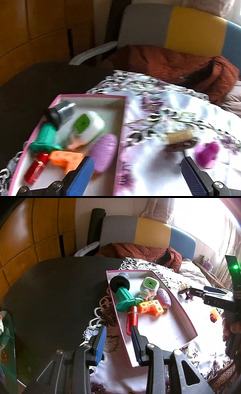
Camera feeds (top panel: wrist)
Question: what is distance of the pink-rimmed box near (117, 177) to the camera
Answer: approx. 15.4cm

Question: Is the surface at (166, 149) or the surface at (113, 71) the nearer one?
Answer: the surface at (166, 149)

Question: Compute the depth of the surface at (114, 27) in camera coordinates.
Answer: approx. 103.2cm

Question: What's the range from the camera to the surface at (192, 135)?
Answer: approx. 18.3cm

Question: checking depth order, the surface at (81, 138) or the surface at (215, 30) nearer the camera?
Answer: the surface at (81, 138)

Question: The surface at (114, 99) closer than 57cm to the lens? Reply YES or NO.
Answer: YES

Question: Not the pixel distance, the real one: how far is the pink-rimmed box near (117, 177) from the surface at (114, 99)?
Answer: approx. 18.7cm

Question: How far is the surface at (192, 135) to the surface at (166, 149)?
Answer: approx. 6.1cm

